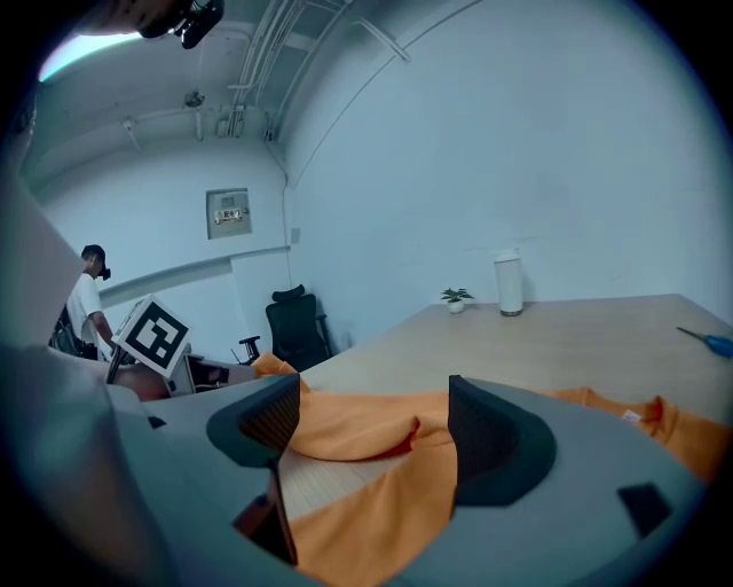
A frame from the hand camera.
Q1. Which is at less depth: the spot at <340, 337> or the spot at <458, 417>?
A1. The spot at <458, 417>, it seems.

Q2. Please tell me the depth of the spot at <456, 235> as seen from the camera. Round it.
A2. 25 inches from the camera.

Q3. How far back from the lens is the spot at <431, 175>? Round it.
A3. About 25 inches from the camera.

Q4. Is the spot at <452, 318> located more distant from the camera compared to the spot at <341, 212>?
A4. no

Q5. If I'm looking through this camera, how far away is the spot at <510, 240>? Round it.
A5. 19 inches, roughly.

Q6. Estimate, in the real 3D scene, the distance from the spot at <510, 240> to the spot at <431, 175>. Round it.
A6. 16 inches

